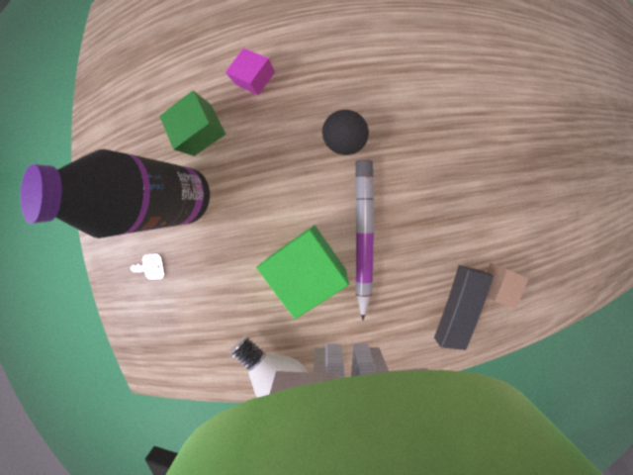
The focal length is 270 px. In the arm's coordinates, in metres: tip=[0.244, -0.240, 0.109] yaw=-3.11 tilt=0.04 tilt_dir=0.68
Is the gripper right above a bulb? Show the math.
Bulb: at (262, 364)
Where the gripper would land: (339, 288)
Error right in the picture: about -0.068 m
Error up in the picture: about -0.080 m
Picture right, in the arm's axes = (cos(yaw), sin(yaw)) = (cos(-3.11), sin(-3.11)) = (-1.000, -0.032)
Picture up, in the arm's axes = (-sin(yaw), cos(yaw)) = (0.032, -1.000)
Move = error right * picture right + error up * picture up = -0.068 * (-1.000, -0.032) + (-0.080) * (0.032, -1.000) = (0.065, 0.082) m
Goal = tip + move = (0.244, -0.240) + (0.065, 0.082) = (0.309, -0.158) m
Length of the move = sqrt(0.065^2 + 0.082^2) = 0.105 m
Lined up (within 0.02 m)? 0.105 >= 0.02, so no
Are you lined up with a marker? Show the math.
Marker: at (364, 233)
Where the gripper would land: (339, 288)
Error right in the picture: about 0.021 m
Error up in the picture: about 0.038 m
Picture right, in the arm's axes = (cos(yaw), sin(yaw)) = (cos(-3.11), sin(-3.11)) = (-1.000, -0.032)
Picture up, in the arm's axes = (-sin(yaw), cos(yaw)) = (0.032, -1.000)
Move = error right * picture right + error up * picture up = 0.021 * (-1.000, -0.032) + 0.038 * (0.032, -1.000) = (-0.020, -0.039) m
Goal = tip + move = (0.244, -0.240) + (-0.020, -0.039) = (0.224, -0.279) m
Length of the move = sqrt((-0.020)^2 + (-0.039)^2) = 0.044 m
Lined up (within 0.02 m)? 0.044 >= 0.02, so no
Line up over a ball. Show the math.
Ball: at (345, 132)
Where the gripper would land: (339, 288)
Error right in the picture: about 0.004 m
Error up in the picture: about 0.120 m
Picture right, in the arm's axes = (cos(yaw), sin(yaw)) = (cos(-3.11), sin(-3.11)) = (-1.000, -0.032)
Picture up, in the arm's axes = (-sin(yaw), cos(yaw)) = (0.032, -1.000)
Move = error right * picture right + error up * picture up = 0.004 * (-1.000, -0.032) + 0.120 * (0.032, -1.000) = (0.000, -0.120) m
Goal = tip + move = (0.244, -0.240) + (0.000, -0.120) = (0.244, -0.360) m
Length of the move = sqrt(0.000^2 + (-0.120)^2) = 0.120 m
Lined up before the move (within 0.02 m)? 0.120 >= 0.02, so no
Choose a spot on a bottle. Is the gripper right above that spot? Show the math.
Bottle: at (114, 194)
Where the gripper would land: (339, 288)
Error right in the picture: about -0.129 m
Error up in the picture: about 0.071 m
Picture right, in the arm's axes = (cos(yaw), sin(yaw)) = (cos(-3.11), sin(-3.11)) = (-1.000, -0.032)
Picture up, in the arm's axes = (-sin(yaw), cos(yaw)) = (0.032, -1.000)
Move = error right * picture right + error up * picture up = -0.129 * (-1.000, -0.032) + 0.071 * (0.032, -1.000) = (0.131, -0.067) m
Goal = tip + move = (0.244, -0.240) + (0.131, -0.067) = (0.375, -0.307) m
Length of the move = sqrt(0.131^2 + (-0.067)^2) = 0.147 m
Lined up (within 0.02 m)? 0.147 >= 0.02, so no
